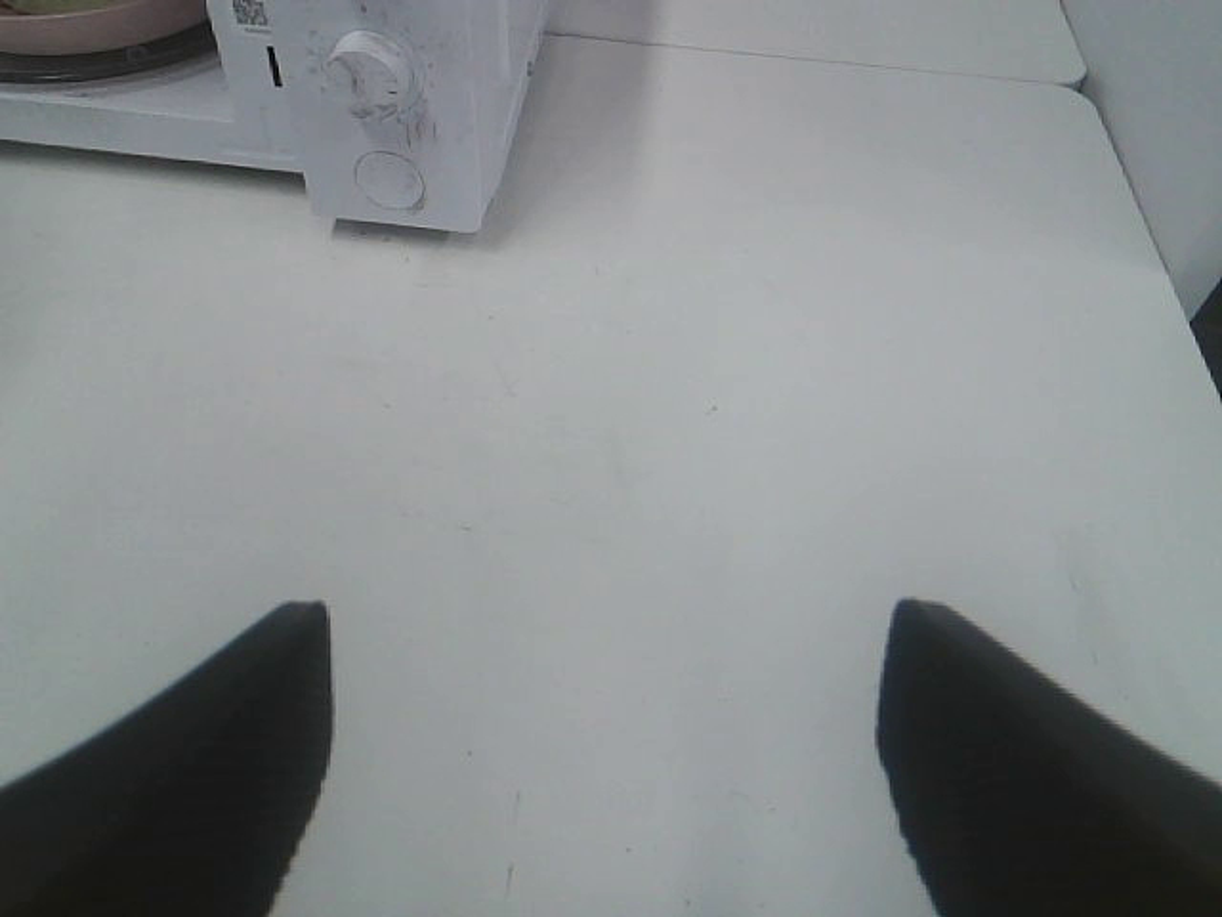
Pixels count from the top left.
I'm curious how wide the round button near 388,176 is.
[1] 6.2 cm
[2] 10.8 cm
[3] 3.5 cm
[3] 3.5 cm
